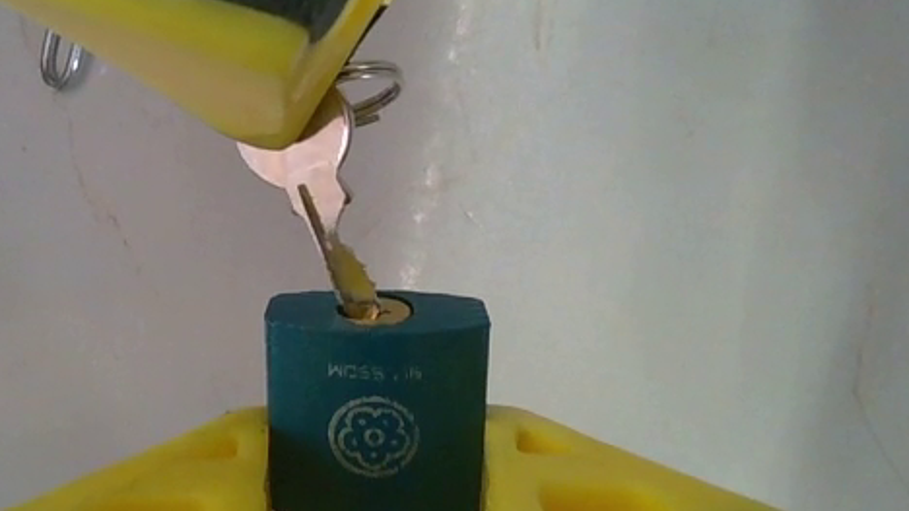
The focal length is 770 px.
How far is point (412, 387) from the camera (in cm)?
7.7
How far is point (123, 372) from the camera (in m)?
0.243
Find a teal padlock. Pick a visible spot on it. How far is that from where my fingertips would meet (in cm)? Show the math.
Where the fingertips would meet: at (379, 448), depth ≈ 9.4 cm
Teal padlock: at (375, 403), depth ≈ 7.7 cm
Ahead = object depth - fingertip depth = 7.7 - 9.4 = -1.7 cm
Right of the fingertips ≈ -0.1 cm
Down from the fingertips ≈ -1.1 cm
Straight-line distance = √(ahead² + right² + down²) = √((-1.7)² + (-0.1)² + (-1.1)²) = 2.0 cm
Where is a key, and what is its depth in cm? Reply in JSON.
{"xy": [302, 170], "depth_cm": 8.7}
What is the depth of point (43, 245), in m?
0.267
